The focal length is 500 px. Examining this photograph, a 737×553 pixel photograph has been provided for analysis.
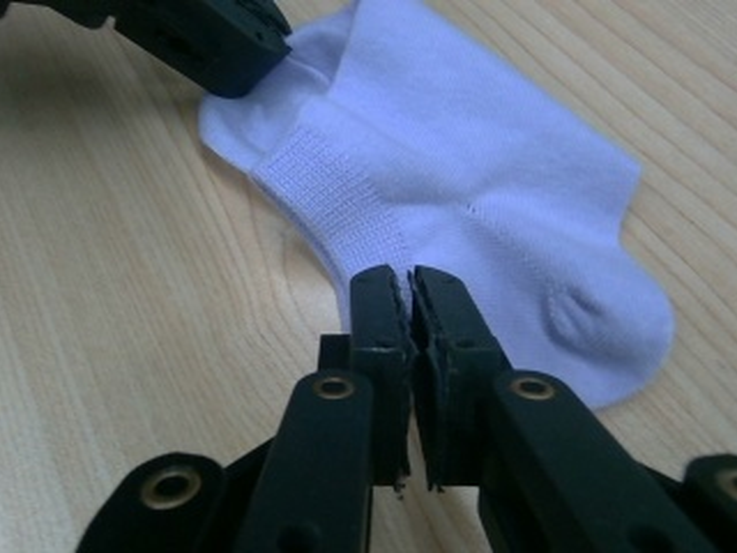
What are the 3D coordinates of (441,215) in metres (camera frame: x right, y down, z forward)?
(0.015, -0.013, 0.103)

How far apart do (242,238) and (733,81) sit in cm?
15.2

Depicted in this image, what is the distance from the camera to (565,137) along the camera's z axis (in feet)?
0.351

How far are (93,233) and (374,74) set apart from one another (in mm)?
86

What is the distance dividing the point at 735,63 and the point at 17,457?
222mm

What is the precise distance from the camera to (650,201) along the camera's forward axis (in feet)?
0.438

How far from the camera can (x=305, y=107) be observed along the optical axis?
0.105m

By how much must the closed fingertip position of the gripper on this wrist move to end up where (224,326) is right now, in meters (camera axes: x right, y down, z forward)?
(-0.041, 0.006, 0.008)

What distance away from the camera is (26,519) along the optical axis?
0.337 feet

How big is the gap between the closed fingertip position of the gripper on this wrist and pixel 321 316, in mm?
20

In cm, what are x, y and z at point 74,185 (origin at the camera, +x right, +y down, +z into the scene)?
(-8.4, -2.6, 14.0)

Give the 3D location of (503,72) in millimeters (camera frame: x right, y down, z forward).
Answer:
(30, -46, 112)

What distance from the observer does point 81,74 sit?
159 mm

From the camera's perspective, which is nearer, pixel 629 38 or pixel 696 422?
pixel 696 422

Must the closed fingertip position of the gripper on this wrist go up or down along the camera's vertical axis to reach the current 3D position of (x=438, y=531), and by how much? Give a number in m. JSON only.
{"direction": "down", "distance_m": 0.045}

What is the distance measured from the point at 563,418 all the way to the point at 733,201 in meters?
0.107

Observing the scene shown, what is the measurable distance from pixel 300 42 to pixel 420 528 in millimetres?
120

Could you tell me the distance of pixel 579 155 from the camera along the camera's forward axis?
0.106 meters

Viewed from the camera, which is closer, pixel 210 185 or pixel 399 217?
pixel 399 217

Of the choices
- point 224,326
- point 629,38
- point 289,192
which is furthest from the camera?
point 629,38

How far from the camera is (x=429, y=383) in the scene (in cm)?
8.1

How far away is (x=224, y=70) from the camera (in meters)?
0.133

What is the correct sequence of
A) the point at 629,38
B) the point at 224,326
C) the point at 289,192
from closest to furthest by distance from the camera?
the point at 289,192
the point at 224,326
the point at 629,38

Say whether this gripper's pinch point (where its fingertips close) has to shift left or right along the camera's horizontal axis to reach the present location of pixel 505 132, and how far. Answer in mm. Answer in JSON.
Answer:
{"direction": "right", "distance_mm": 22}

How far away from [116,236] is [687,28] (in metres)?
0.186

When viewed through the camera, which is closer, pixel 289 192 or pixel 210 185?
pixel 289 192

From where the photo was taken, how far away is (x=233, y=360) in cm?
11.7
